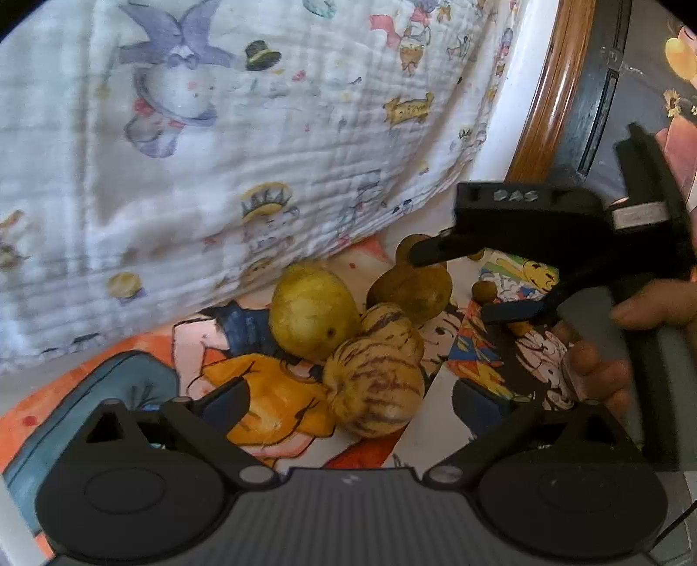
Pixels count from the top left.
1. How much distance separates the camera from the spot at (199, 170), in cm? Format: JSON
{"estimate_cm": 11.2}
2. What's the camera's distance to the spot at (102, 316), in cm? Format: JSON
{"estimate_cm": 10.8}
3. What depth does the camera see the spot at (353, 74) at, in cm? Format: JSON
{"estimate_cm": 14.6}
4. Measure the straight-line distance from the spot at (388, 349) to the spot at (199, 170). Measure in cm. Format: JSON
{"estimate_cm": 12.0}
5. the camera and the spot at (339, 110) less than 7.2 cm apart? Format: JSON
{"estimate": false}
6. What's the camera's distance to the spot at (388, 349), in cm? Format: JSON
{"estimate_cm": 15.8}
